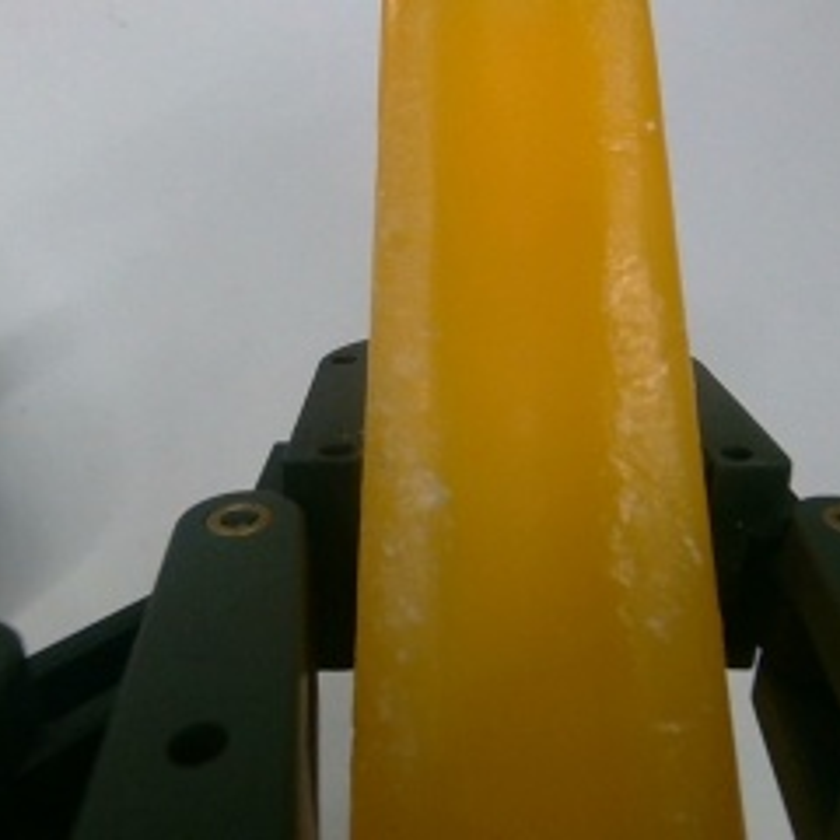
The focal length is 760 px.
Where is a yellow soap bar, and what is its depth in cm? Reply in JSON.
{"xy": [544, 729], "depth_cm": 6.6}
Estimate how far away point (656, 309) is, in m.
0.08
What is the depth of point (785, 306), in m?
0.24
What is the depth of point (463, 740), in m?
0.07
